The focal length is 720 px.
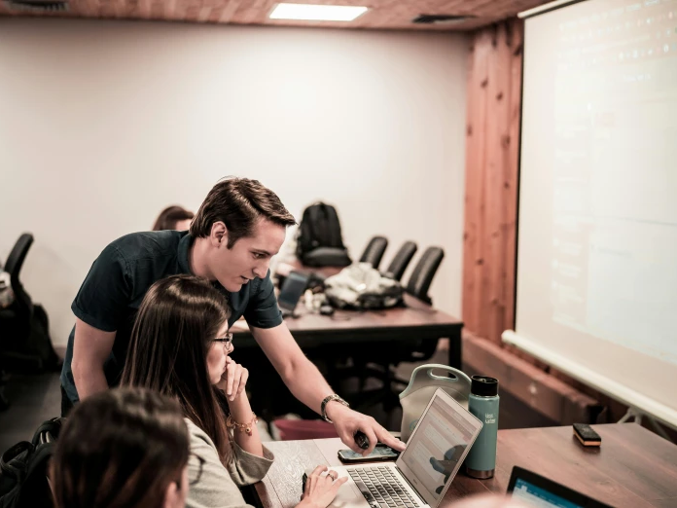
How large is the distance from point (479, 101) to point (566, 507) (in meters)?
4.76

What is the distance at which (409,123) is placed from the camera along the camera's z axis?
20.4 feet

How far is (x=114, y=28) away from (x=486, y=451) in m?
4.94

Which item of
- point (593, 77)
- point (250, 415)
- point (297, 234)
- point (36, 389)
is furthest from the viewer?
point (297, 234)

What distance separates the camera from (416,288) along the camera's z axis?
448 cm

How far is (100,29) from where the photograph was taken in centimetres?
560

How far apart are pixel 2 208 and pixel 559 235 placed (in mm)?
4209

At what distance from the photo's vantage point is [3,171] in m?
5.59

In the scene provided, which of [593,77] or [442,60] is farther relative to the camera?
[442,60]

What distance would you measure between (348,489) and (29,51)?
498 cm

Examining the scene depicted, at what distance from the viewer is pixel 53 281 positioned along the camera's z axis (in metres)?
5.75

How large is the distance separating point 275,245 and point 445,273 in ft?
15.0

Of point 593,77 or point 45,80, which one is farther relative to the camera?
point 45,80

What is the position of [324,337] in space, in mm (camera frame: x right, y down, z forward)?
(-72, 424, 3652)

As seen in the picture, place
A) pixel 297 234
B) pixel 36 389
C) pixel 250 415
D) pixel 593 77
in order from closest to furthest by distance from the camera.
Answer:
pixel 250 415, pixel 593 77, pixel 36 389, pixel 297 234

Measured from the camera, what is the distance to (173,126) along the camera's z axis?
5.81m

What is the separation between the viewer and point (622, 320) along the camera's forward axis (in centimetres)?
330

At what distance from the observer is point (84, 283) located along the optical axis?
1876mm

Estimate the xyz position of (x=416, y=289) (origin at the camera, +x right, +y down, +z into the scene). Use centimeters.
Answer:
(49, 22, 447)

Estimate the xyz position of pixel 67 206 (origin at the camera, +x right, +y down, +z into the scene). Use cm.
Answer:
(-216, -38, 571)

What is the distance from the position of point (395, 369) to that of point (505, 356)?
2.65ft

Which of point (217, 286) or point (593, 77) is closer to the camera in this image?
point (217, 286)

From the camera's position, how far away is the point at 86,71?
18.4ft
